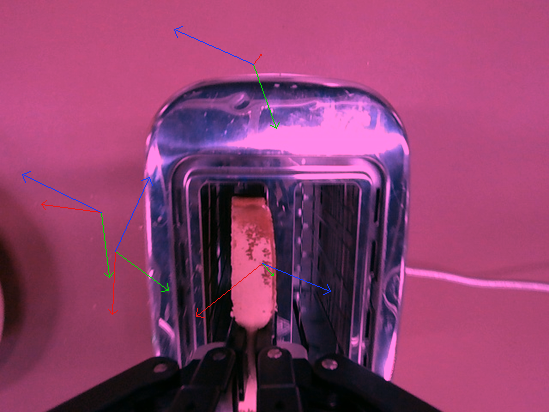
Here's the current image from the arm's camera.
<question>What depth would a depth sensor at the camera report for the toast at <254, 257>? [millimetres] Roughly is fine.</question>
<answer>146 mm</answer>
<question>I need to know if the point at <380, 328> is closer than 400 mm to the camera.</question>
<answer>yes</answer>
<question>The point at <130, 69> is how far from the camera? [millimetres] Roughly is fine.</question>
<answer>329 mm</answer>
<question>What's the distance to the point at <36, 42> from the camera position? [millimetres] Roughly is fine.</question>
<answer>320 mm</answer>
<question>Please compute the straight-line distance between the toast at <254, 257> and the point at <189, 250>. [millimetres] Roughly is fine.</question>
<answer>57 mm</answer>
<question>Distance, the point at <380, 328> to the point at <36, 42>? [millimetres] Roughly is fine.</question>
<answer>396 mm</answer>
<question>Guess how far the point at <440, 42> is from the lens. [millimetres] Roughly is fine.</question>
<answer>341 mm</answer>
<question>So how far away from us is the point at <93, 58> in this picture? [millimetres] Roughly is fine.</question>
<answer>325 mm</answer>
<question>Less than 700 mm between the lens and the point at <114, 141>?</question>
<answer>yes</answer>
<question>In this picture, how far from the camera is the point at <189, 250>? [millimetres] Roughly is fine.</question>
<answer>187 mm</answer>
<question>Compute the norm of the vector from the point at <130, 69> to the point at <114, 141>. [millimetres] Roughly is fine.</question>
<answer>73 mm</answer>
